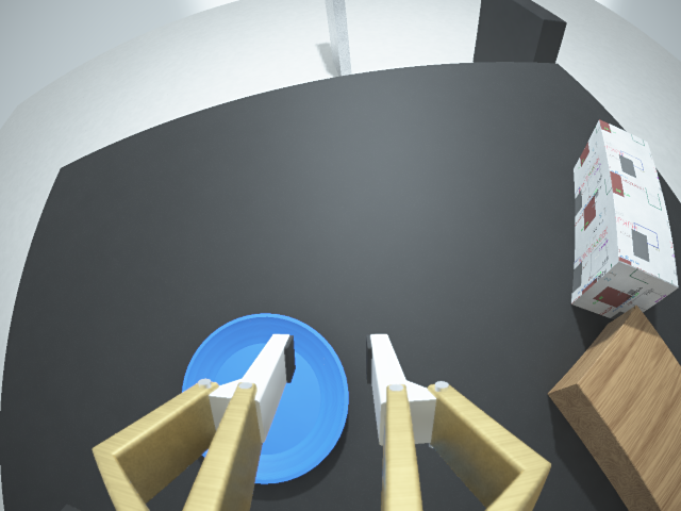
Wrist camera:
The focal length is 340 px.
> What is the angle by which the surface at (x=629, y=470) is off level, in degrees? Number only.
89
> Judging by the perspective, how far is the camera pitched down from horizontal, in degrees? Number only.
59
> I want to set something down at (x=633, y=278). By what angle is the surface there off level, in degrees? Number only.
90
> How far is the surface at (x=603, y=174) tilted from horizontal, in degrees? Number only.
90
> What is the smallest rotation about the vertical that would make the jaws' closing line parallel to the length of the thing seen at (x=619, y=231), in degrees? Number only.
66
